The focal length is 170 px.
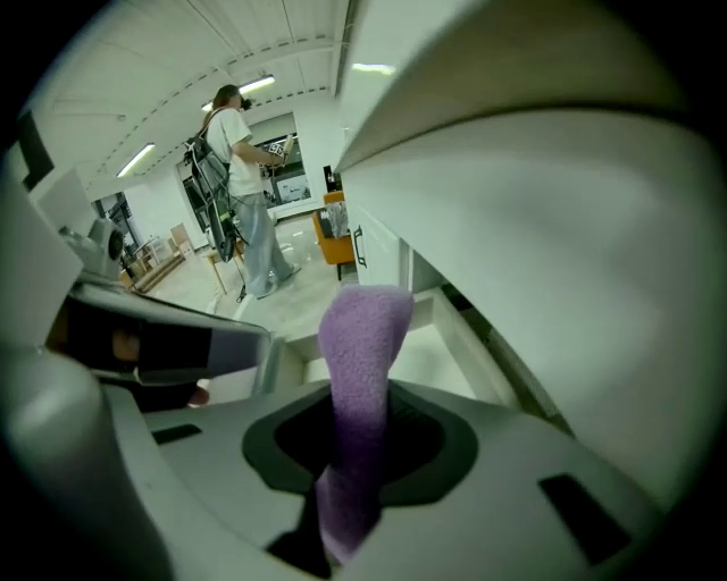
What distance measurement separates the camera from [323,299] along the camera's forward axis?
1171 millimetres

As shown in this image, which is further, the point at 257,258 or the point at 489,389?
the point at 257,258

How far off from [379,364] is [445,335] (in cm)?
14.9

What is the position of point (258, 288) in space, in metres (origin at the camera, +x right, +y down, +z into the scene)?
(-0.878, -0.038, 1.275)

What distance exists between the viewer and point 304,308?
1.12 m

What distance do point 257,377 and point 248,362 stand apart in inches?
3.88

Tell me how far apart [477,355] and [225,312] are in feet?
5.55

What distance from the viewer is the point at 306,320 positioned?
1029mm

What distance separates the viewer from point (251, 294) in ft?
4.37

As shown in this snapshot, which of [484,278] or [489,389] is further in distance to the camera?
[489,389]

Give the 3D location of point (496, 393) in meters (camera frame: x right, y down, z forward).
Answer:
(0.114, 0.087, 0.115)

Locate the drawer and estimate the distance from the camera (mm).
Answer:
[445, 339], 204 mm

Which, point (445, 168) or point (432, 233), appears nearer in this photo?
point (445, 168)

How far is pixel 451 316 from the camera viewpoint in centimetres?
17.7

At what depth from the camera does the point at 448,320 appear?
0.18 m

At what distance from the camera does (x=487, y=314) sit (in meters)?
0.07

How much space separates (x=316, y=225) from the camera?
41.68 inches

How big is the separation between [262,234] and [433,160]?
133.6 centimetres
